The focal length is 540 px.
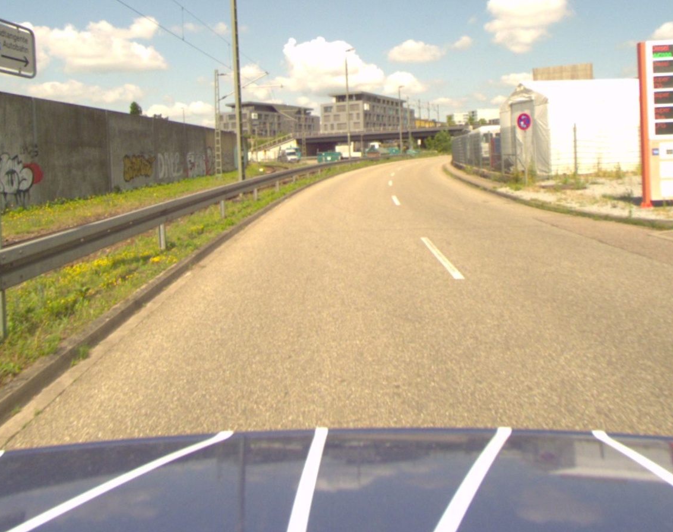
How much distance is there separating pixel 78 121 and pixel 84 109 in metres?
0.72

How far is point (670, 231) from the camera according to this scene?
10.1m

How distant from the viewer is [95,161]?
23.2m

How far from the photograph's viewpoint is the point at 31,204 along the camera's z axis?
61.5 ft

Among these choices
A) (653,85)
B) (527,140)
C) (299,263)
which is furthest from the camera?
(527,140)

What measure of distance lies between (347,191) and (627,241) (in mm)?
13628

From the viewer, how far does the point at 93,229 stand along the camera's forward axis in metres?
13.4

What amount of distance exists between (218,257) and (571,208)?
30.5 feet

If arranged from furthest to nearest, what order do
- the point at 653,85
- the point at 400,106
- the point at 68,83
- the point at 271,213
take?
the point at 400,106 → the point at 271,213 → the point at 653,85 → the point at 68,83

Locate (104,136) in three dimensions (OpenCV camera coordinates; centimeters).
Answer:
(-1071, -597, 2398)

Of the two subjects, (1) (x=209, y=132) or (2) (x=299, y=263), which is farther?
(1) (x=209, y=132)

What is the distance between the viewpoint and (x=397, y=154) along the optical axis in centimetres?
6934

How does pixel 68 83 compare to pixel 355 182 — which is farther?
pixel 355 182

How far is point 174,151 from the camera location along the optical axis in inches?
1319

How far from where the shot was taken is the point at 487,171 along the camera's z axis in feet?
85.4

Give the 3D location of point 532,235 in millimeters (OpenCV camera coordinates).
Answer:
(3750, -654, 10573)

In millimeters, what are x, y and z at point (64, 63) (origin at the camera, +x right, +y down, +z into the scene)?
(-2720, -1996, 5037)

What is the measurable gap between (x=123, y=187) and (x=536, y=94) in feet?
63.8

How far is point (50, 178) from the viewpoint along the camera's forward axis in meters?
19.8

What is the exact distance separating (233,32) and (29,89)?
12887mm

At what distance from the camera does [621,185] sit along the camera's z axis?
17.5 metres

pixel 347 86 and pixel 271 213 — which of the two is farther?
pixel 347 86

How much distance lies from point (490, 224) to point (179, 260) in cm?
696
